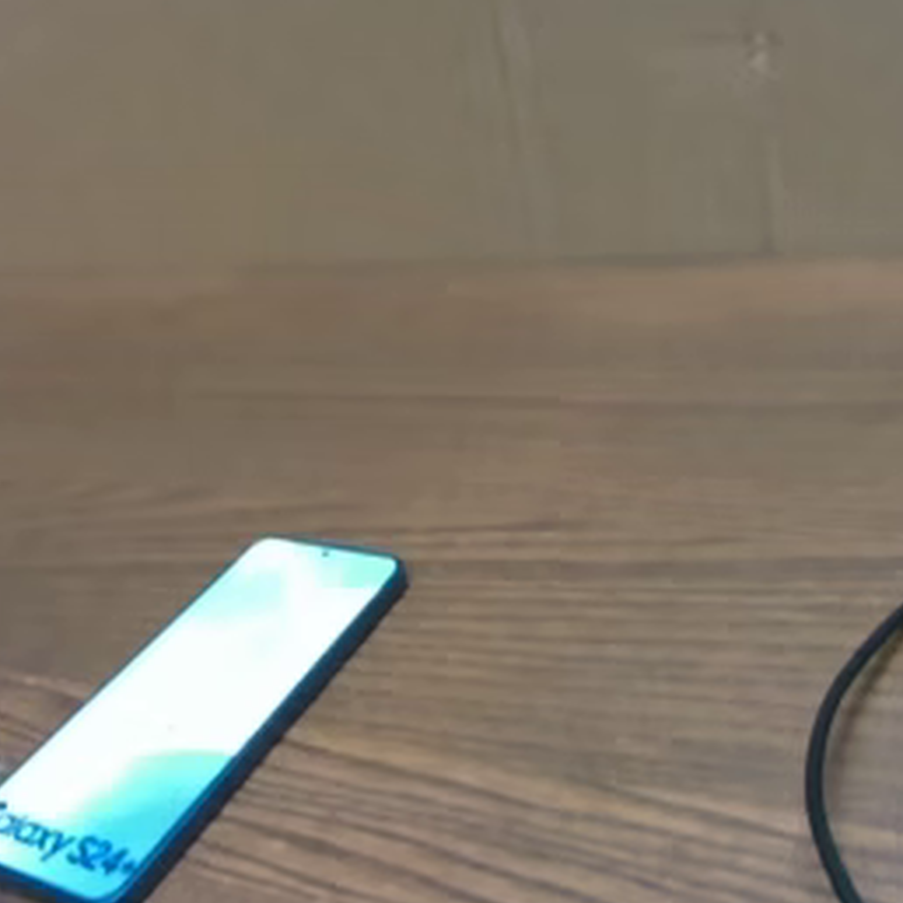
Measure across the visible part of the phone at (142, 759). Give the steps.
Physical size ≈ 15.3 cm
Edge pixels: (33, 886), (326, 547)
Size in the image = √((326 - 33)² + (886 - 547)²) = 448 px
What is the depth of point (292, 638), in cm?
40.0
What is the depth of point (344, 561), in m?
0.436
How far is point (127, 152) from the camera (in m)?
0.798
